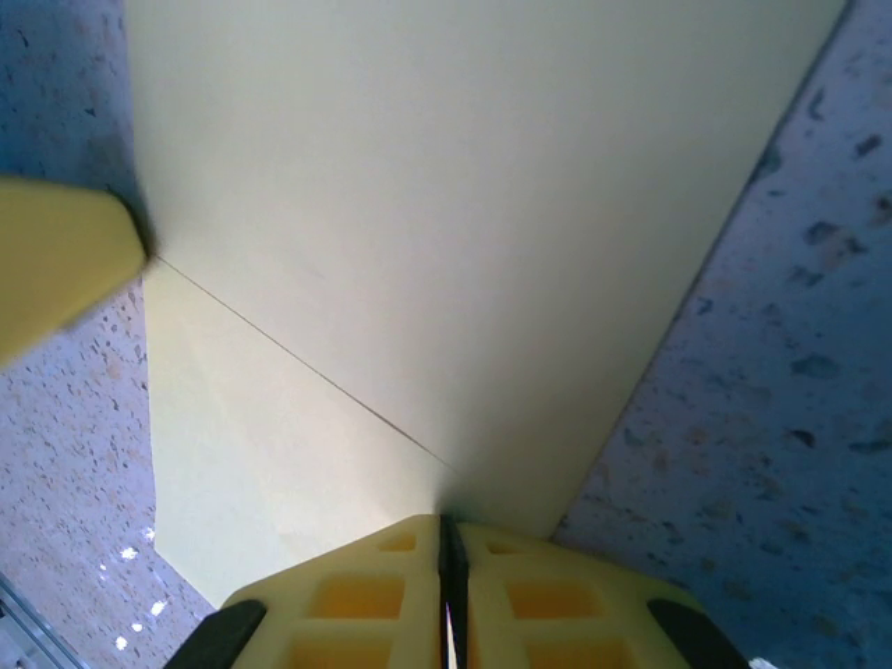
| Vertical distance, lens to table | 6.1cm |
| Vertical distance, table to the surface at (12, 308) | 2.8cm |
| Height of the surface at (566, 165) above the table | 0.0cm |
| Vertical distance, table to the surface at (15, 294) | 2.7cm |
